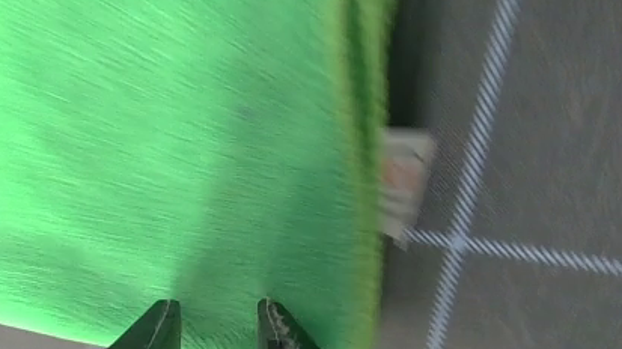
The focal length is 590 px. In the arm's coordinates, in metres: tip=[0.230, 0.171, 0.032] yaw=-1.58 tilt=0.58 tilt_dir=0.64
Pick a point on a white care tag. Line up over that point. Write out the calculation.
White care tag: at (407, 146)
Where the gripper would land: (228, 302)
Error right in the image ≈ 0.039 m
Error up in the image ≈ 0.043 m
Image right, in the arm's axes = (cos(yaw), sin(yaw)) = (cos(-1.58), sin(-1.58)) = (-0.009, -1.000)
Image up, in the arm's axes = (-sin(yaw), cos(yaw)) = (1.000, -0.009)
Move = error right × image right + error up × image up = 0.039 × (-0.009, -1.000) + 0.043 × (1.000, -0.009) = (0.043, -0.039) m
Goal = tip + move = (0.230, 0.171) + (0.043, -0.039) = (0.273, 0.132) m
Distance to move = √(0.043² + (-0.039)²) = 0.058 m
Lined up before moving (within 0.02 m)? 0.058 ≥ 0.02, so no
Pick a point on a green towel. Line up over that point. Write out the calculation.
Green towel: at (41, 109)
Where the gripper would land: (228, 302)
Error right in the image ≈ -0.047 m
Error up in the image ≈ 0.049 m
Image right, in the arm's axes = (cos(yaw), sin(yaw)) = (cos(-1.58), sin(-1.58)) = (-0.009, -1.000)
Image up, in the arm's axes = (-sin(yaw), cos(yaw)) = (1.000, -0.009)
Move = error right × image right + error up × image up = -0.047 × (-0.009, -1.000) + 0.049 × (1.000, -0.009) = (0.049, 0.047) m
Goal = tip + move = (0.230, 0.171) + (0.049, 0.047) = (0.279, 0.218) m
Distance to move = √(0.049² + 0.047²) = 0.068 m
Lined up before moving (within 0.02 m)? 0.068 ≥ 0.02, so no
